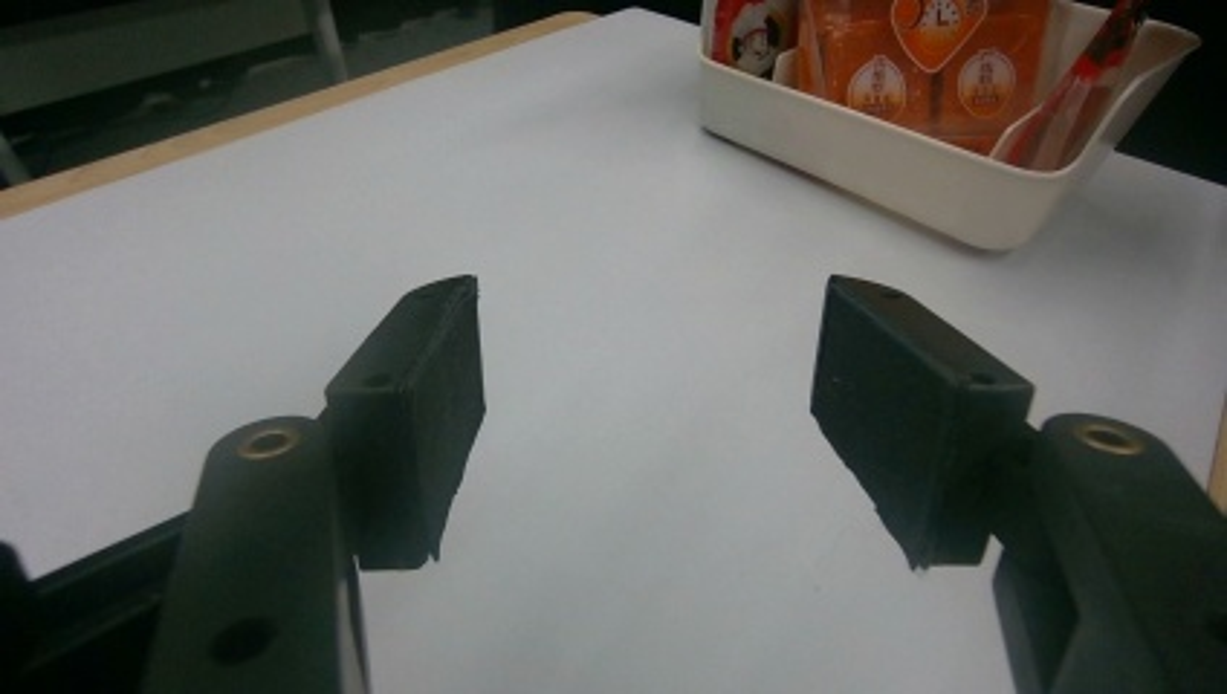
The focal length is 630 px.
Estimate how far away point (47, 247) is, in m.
0.308
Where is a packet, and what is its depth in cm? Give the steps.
Location: (930, 65)
Edge pixels: (797, 76), (1037, 76)
Apparent size = 1037 - 797 = 240 px
True size ≈ 13.8 cm
Depth = focal length · true size / apparent size = 630 · 13.8 / 240 = 36.2 cm
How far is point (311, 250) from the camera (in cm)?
31.6
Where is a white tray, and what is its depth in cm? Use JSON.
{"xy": [985, 200], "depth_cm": 31.0}
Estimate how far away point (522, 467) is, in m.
0.230
